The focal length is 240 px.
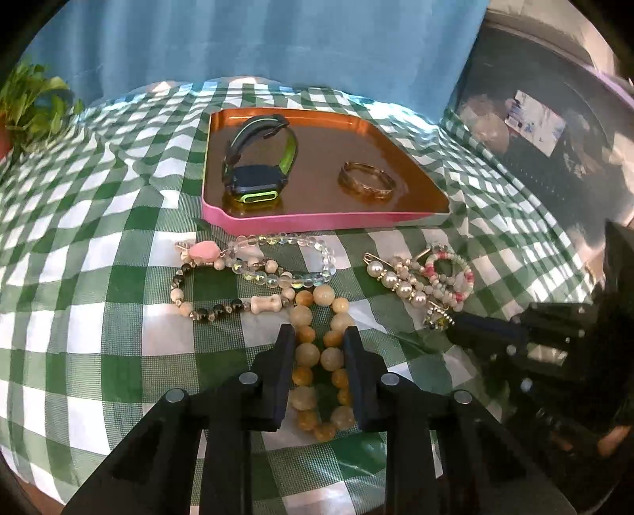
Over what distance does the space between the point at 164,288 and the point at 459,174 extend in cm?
45.6

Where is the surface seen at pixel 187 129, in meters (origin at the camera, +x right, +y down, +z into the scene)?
(-0.164, -0.174, 0.238)

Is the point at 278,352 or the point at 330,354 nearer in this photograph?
the point at 278,352

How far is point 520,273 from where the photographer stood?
21.4cm

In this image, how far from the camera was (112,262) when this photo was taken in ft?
0.39

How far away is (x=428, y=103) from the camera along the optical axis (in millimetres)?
486

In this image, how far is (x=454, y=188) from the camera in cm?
30.6

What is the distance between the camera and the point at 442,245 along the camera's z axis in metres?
0.21

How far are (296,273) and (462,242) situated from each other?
0.18 metres

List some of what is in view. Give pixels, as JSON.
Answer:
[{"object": "yellow bead bracelet", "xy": [317, 313]}]

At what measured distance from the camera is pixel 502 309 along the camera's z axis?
0.18m

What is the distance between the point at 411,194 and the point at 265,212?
0.558ft

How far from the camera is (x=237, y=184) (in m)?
0.18

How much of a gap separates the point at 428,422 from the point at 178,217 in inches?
7.55

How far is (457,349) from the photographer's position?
0.478 ft

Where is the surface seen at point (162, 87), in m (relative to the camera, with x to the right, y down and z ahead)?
(-0.367, -0.426, 0.365)

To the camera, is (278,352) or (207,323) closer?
(278,352)
